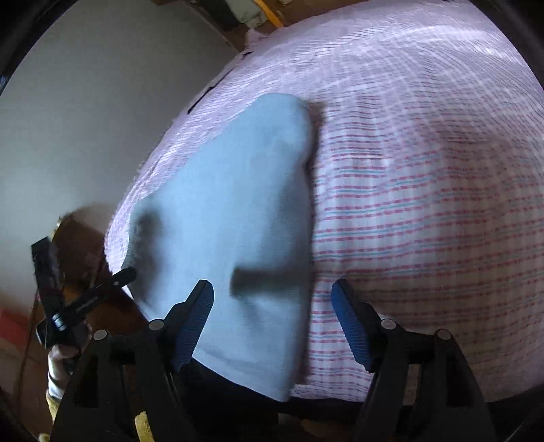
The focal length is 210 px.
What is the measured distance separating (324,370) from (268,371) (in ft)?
0.120

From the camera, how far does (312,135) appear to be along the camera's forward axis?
0.448 feet

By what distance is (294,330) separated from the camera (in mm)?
109

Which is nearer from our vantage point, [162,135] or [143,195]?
[143,195]

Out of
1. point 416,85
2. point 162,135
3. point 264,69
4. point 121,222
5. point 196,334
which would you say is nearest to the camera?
point 196,334

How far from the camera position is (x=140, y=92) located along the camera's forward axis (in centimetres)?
141.6

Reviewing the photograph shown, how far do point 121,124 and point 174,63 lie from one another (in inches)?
43.01

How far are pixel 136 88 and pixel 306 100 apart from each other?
7.224ft

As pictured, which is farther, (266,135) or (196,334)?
(266,135)

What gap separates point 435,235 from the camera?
0.076m

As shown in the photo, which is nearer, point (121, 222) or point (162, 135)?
point (121, 222)

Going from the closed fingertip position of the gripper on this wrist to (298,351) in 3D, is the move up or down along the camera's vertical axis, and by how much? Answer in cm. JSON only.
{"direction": "down", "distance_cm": 3.4}

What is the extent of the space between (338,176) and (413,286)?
0.237ft

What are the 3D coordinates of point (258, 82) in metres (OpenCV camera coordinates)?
(-0.024, -0.270, 0.317)

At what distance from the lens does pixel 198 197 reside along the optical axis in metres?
0.194

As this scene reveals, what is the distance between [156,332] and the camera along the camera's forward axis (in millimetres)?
63

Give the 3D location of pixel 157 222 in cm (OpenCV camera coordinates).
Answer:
(-14.8, -0.8, 24.4)

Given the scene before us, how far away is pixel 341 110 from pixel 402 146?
68mm

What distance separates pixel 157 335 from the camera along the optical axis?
0.061 m

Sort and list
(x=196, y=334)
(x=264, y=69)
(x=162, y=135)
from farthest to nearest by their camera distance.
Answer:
(x=162, y=135) → (x=264, y=69) → (x=196, y=334)

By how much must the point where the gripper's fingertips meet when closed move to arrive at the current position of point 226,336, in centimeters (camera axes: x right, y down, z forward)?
(-3.3, 3.9, 0.3)

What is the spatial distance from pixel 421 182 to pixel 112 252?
25.51 inches

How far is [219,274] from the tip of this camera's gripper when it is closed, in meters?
0.044

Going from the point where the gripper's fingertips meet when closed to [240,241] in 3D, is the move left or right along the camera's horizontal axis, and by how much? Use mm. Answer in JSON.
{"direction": "left", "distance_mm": 23}

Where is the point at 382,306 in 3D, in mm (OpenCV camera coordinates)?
(55, 39, 89)

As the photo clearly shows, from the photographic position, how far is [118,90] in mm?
1236

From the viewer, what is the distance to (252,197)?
0.148 metres
